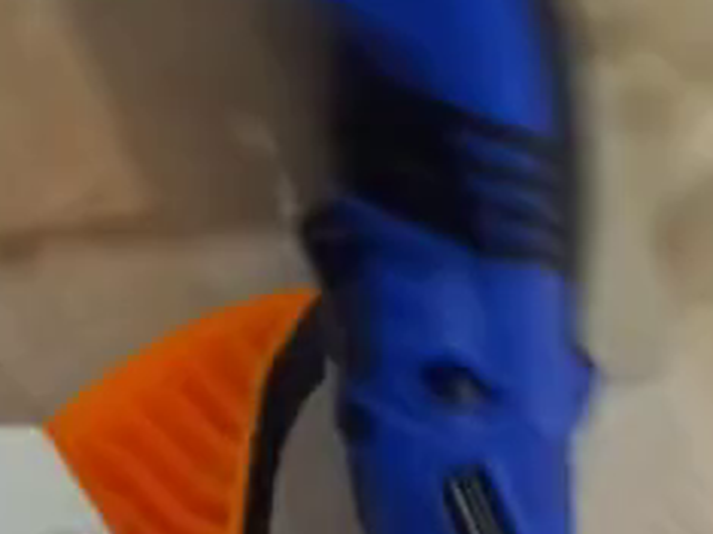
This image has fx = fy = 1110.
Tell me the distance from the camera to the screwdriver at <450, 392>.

212 millimeters.

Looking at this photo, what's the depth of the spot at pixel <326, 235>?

216 millimeters.

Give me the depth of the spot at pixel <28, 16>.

188 millimeters.

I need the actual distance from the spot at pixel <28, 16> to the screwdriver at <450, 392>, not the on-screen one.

97 millimeters.

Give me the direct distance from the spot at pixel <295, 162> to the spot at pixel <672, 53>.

80 millimeters.

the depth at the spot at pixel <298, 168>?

216 millimeters.

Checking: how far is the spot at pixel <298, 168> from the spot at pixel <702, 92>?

88 millimeters.

